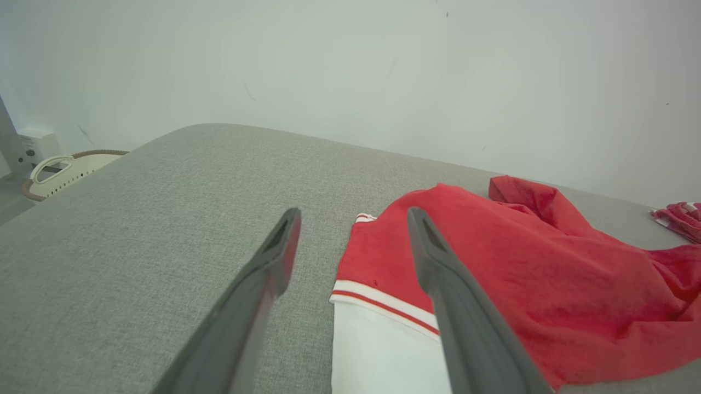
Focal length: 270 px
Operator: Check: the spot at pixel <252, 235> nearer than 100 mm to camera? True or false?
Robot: False.
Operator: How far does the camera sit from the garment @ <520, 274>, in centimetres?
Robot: 18.3 cm.
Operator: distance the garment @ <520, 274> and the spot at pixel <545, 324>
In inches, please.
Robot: 1.4 in.
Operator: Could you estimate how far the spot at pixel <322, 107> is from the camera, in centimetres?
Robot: 58.9 cm.
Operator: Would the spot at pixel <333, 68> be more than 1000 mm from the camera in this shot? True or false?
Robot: False.
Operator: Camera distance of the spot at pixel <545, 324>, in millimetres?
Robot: 175 mm.
